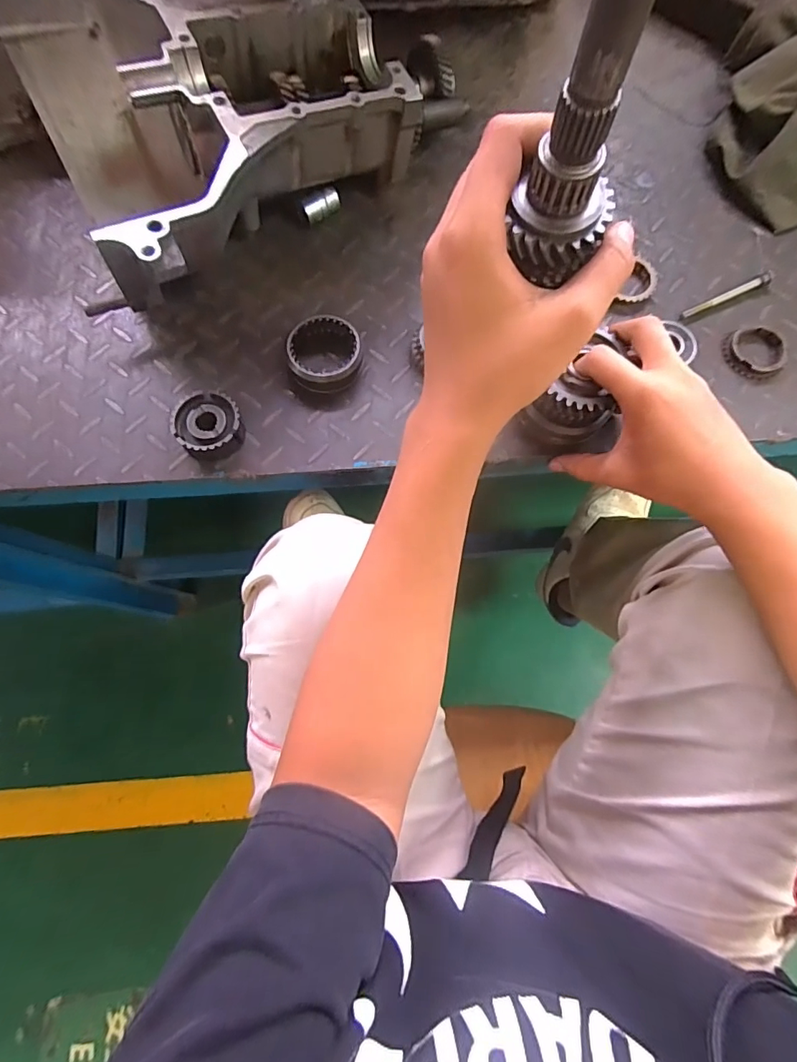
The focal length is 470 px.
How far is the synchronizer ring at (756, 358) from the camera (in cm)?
43.7
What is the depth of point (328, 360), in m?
0.41
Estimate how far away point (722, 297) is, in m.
0.45
